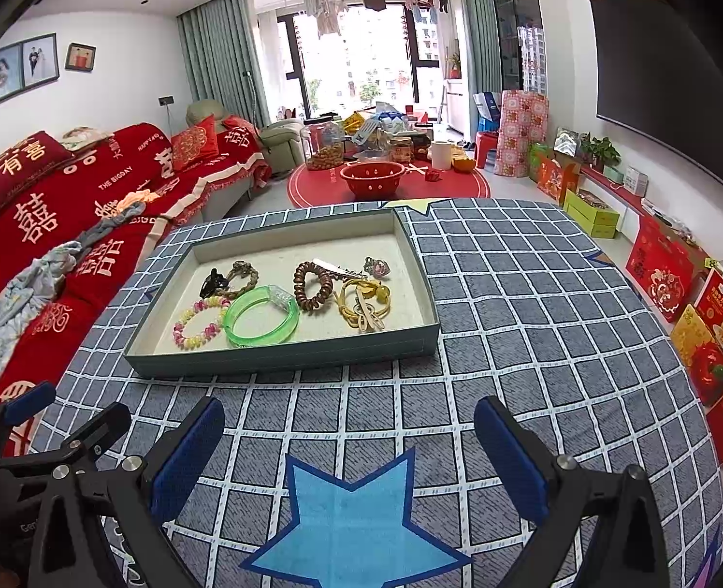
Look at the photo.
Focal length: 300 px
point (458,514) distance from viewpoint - 13.7 centimetres
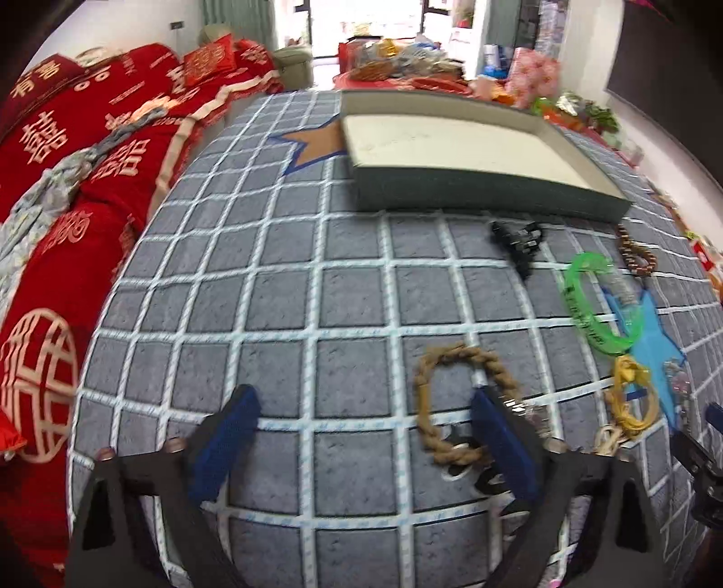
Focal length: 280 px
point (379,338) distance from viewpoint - 13.3 centimetres
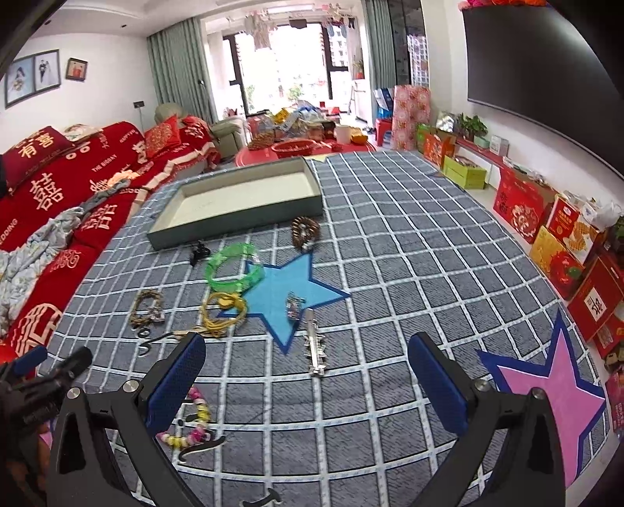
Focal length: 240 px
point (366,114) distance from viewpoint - 329.8 centimetres
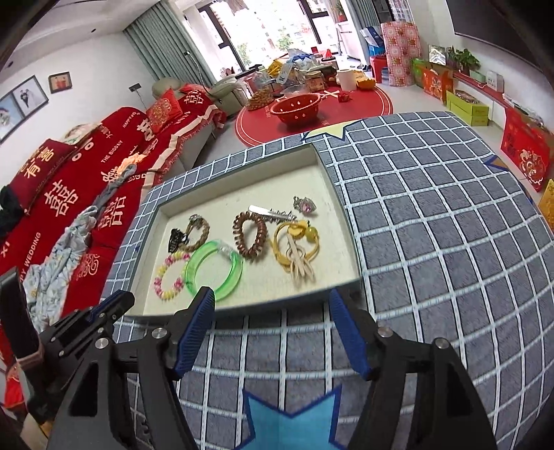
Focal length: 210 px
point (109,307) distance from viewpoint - 16.2 centimetres
